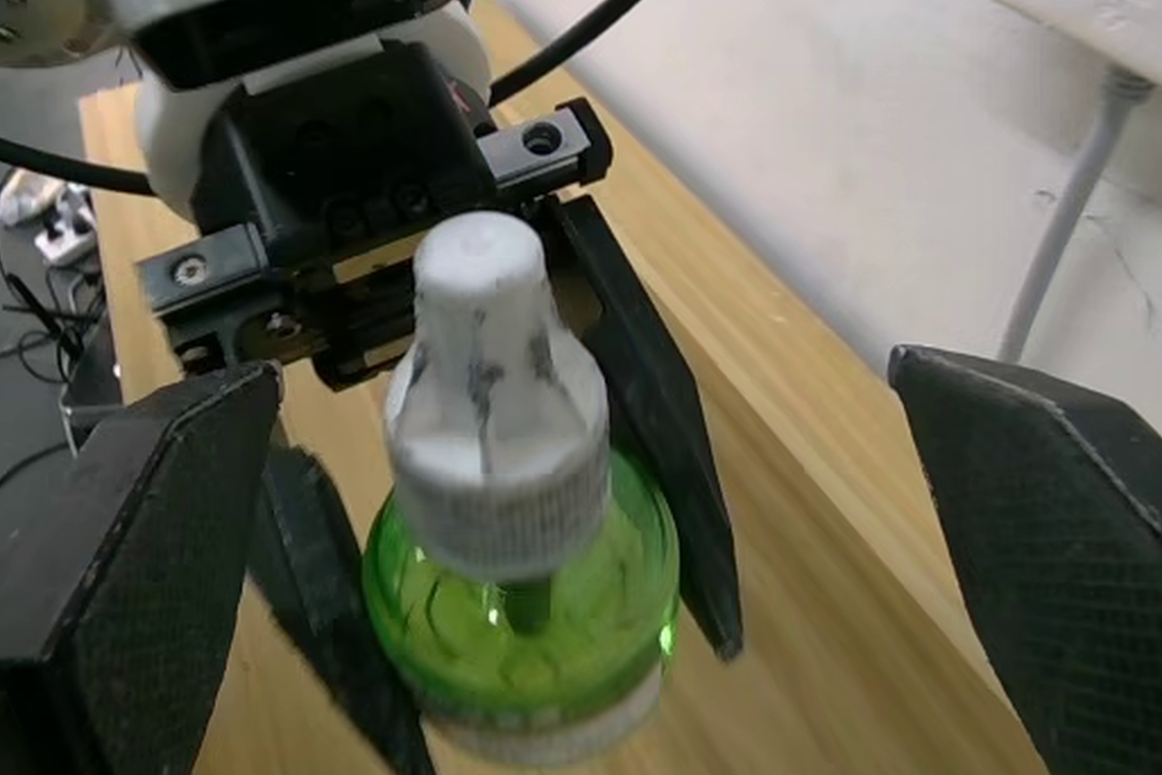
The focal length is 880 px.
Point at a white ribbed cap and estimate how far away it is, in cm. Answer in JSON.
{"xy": [494, 359], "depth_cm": 9.5}
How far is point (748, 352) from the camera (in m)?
0.366
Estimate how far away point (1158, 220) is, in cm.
24.9
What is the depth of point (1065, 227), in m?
0.275
